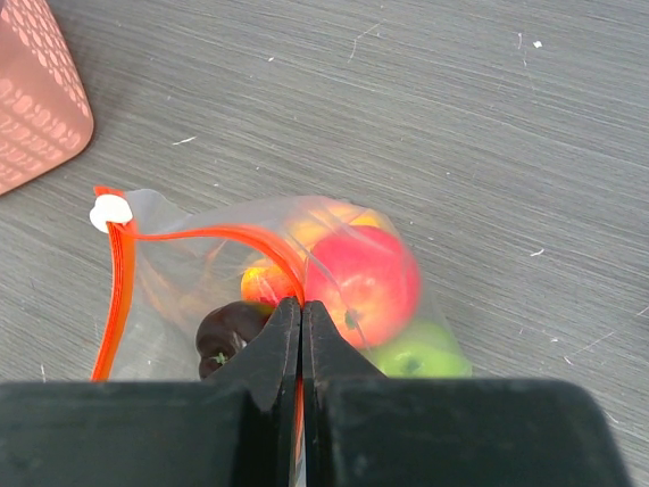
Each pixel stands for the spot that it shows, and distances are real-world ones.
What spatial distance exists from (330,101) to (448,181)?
0.457 feet

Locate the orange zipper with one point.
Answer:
[213, 233]

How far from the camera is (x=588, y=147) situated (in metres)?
0.406

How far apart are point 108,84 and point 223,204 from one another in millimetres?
198

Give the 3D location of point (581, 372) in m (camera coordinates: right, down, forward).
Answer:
(0.200, 0.101, 0.350)

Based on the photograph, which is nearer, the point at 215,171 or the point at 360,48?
the point at 215,171

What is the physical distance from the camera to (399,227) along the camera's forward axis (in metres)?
0.398

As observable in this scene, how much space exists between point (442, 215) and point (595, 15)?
25.9 cm

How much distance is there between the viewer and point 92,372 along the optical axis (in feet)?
1.214

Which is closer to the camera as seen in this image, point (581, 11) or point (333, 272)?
point (333, 272)

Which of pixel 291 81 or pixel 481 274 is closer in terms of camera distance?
pixel 481 274

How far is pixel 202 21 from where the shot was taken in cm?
48.6

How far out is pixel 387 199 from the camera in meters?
0.406

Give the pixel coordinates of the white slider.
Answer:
(110, 213)

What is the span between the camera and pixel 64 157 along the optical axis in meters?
0.430

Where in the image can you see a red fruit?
(365, 282)

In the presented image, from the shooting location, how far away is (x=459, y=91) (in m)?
0.434

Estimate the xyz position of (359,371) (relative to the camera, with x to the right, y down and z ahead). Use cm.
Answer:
(0.7, 2.5, 8.6)

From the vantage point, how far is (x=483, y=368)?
0.357 m

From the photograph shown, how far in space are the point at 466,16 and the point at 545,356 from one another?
1.104 ft
